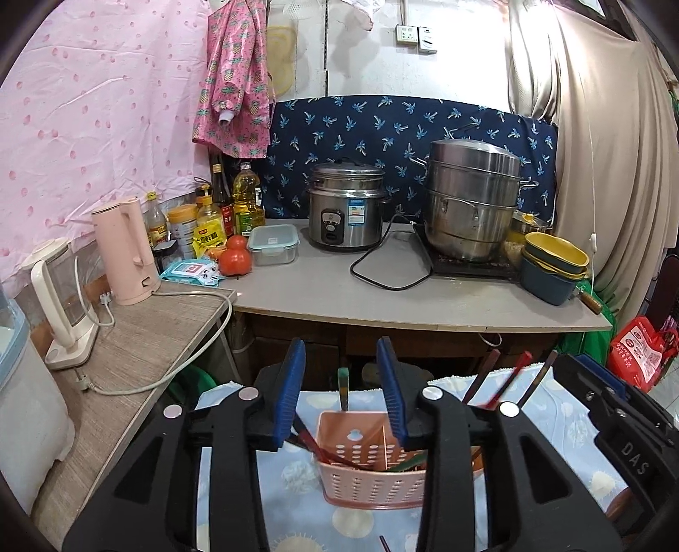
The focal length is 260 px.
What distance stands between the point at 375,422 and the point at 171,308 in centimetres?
48.6

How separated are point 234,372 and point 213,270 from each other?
0.287 meters

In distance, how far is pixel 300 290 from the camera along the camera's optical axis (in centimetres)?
61.4

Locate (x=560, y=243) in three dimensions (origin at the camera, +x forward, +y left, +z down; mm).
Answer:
(598, -692, -99)

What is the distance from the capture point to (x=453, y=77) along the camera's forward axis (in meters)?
0.778

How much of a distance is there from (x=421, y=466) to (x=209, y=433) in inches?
7.27

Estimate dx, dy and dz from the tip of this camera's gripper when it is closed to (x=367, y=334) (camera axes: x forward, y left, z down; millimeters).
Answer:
(500, -67, 110)

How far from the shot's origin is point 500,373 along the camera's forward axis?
16.25 inches

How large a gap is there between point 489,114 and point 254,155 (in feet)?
3.056

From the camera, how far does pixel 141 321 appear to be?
1.424ft

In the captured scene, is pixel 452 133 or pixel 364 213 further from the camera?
pixel 452 133

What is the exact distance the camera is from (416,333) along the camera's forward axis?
1.983 feet

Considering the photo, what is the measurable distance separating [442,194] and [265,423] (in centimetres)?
67.1

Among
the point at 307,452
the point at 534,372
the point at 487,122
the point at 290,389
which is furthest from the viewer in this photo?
the point at 487,122

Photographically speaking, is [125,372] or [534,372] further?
[534,372]

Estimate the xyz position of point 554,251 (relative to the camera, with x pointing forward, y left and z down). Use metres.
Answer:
(0.615, -0.674, -0.077)

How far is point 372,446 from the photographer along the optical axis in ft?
0.789

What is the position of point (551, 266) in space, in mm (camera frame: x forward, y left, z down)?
(512, -543, -25)

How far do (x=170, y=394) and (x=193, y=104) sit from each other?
943 mm

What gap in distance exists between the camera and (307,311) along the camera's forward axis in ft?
1.780

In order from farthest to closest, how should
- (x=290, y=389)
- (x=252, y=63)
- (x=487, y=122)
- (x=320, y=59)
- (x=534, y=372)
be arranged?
(x=320, y=59) → (x=487, y=122) → (x=252, y=63) → (x=534, y=372) → (x=290, y=389)

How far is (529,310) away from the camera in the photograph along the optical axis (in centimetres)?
53.6

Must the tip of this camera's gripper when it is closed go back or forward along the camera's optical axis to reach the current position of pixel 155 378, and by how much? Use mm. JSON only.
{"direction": "forward", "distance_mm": 182}

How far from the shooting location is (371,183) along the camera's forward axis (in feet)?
2.391

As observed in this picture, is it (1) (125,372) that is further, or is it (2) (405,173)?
(2) (405,173)

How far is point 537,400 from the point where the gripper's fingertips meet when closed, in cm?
40.6

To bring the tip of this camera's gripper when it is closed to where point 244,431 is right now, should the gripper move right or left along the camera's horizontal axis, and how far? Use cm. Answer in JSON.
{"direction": "left", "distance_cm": 2.6}
